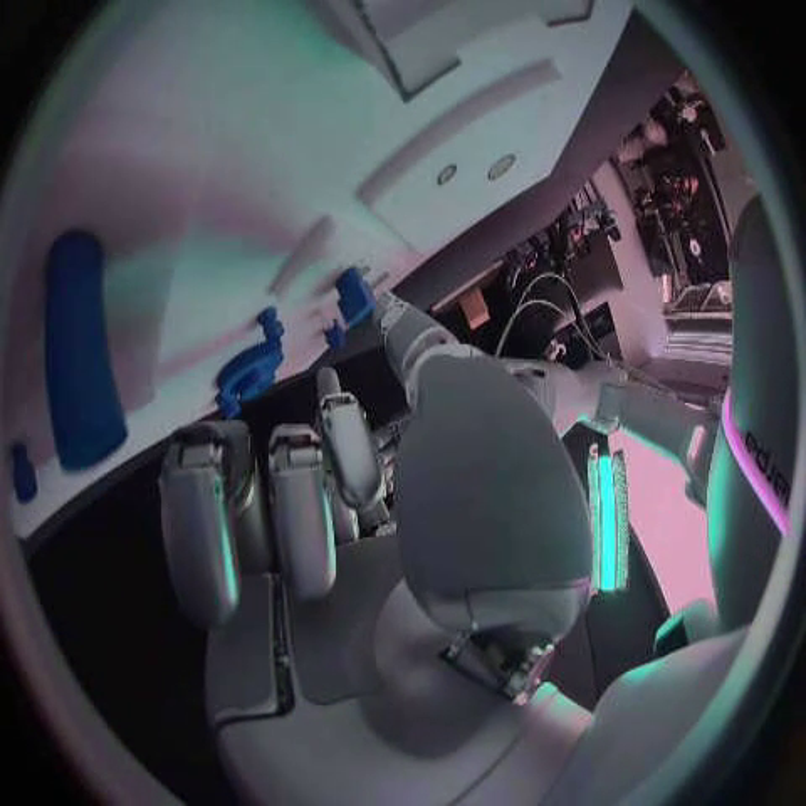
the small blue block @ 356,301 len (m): 0.032
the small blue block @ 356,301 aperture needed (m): 0.022
